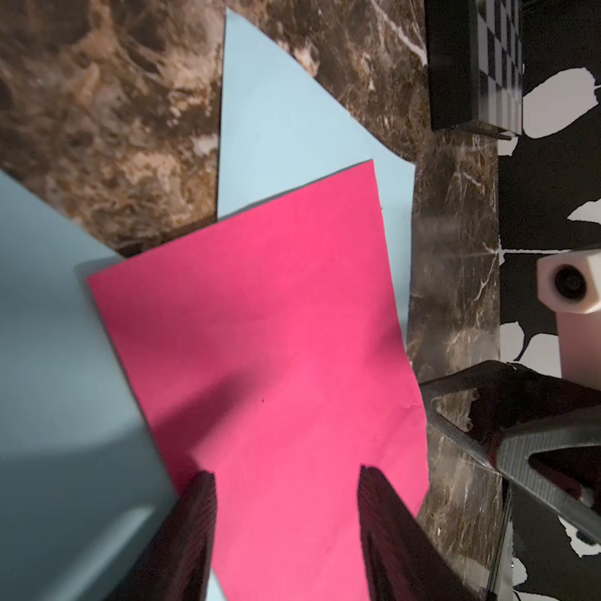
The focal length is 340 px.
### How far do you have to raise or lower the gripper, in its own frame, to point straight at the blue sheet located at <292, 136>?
80 millimetres up.

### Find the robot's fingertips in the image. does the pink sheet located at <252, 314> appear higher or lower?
Higher.

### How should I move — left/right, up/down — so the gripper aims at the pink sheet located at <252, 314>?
10 millimetres to the left / 32 millimetres up.

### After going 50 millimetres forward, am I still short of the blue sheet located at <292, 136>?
Yes.

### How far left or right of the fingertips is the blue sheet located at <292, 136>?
4 millimetres to the right.

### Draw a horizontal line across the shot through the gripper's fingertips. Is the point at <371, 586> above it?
No.

